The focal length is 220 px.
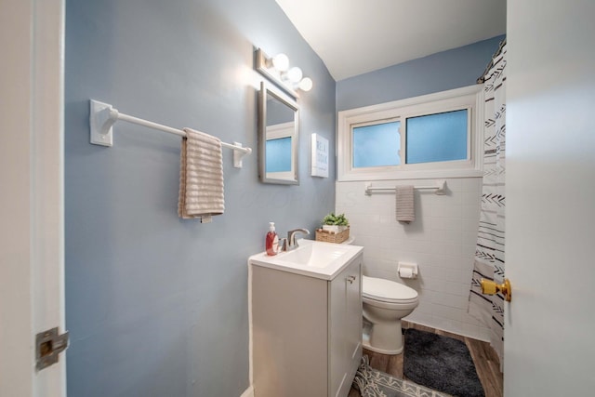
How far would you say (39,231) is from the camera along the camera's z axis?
0.35 m

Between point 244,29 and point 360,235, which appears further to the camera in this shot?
point 360,235

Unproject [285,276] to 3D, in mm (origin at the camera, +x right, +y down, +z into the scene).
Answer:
(-59, 395, 1096)

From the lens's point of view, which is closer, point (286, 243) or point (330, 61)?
point (286, 243)

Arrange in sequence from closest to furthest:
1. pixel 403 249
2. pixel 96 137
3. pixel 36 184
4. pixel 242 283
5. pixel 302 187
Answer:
pixel 36 184 → pixel 96 137 → pixel 242 283 → pixel 302 187 → pixel 403 249

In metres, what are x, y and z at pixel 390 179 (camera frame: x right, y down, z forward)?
(0.91, -0.18, 2.14)

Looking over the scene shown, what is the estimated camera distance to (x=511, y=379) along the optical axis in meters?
0.64

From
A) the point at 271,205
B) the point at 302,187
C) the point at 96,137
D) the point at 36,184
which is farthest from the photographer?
the point at 302,187

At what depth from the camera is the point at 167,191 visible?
2.77 feet

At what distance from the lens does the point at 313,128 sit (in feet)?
6.40

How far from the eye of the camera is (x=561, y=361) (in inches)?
15.5

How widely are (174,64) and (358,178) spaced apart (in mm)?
1855

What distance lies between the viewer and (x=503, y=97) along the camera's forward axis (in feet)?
4.59

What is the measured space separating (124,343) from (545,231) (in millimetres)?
1215

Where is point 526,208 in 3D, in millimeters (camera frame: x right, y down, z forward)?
(585, 26, 553)

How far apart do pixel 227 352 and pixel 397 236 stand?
1.73m

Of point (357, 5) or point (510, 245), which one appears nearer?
point (510, 245)

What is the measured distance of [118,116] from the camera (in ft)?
2.07

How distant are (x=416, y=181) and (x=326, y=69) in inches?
56.0

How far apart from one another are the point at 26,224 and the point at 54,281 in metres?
0.11

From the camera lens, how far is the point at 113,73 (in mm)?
692

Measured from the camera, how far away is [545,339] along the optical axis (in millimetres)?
450

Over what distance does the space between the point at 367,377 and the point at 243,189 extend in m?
1.46
